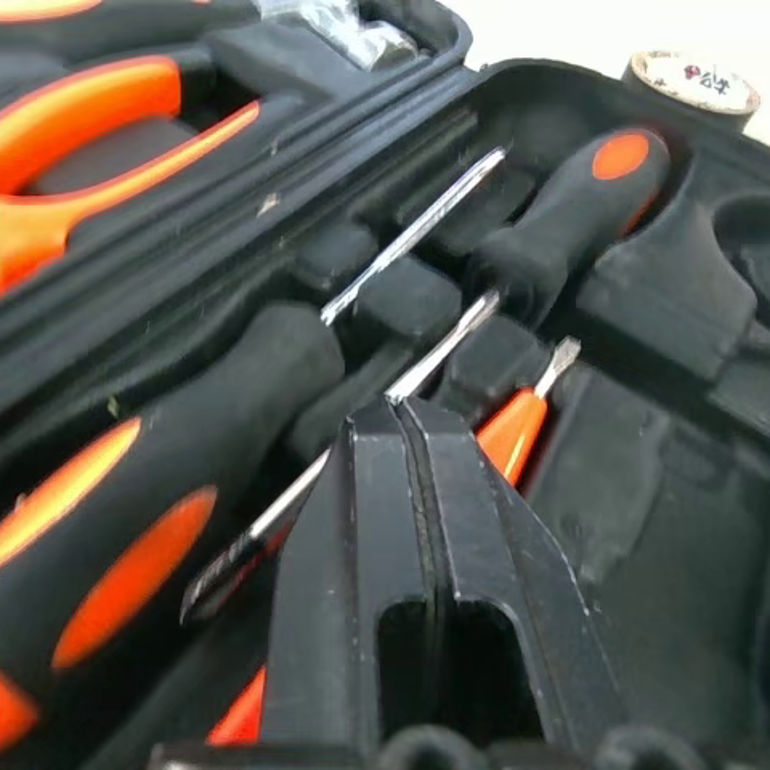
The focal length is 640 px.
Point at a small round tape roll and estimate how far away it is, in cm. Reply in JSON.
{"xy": [693, 82], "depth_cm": 20.6}
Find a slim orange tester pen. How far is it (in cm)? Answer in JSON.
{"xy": [514, 430], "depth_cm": 11.4}
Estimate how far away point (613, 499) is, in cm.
11.1
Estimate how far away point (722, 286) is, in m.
0.15
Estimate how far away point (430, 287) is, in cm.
13.0
